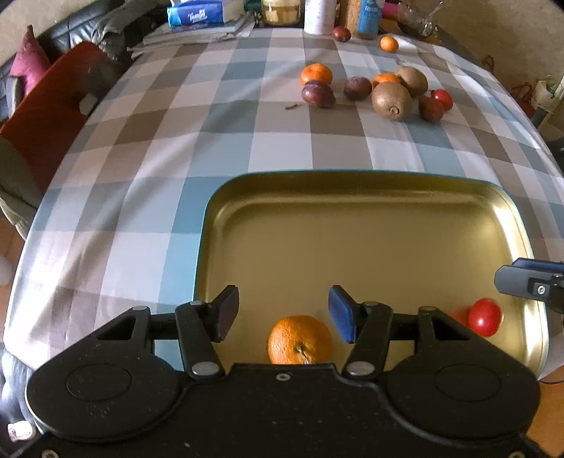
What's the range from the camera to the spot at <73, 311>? 0.182 metres.
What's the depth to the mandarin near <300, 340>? 0.151 metres.
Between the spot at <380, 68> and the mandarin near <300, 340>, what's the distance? 0.444 metres.
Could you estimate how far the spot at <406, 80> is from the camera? 0.302 metres.
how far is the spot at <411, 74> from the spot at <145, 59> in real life 0.512 metres.
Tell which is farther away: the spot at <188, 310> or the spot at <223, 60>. The spot at <223, 60>.
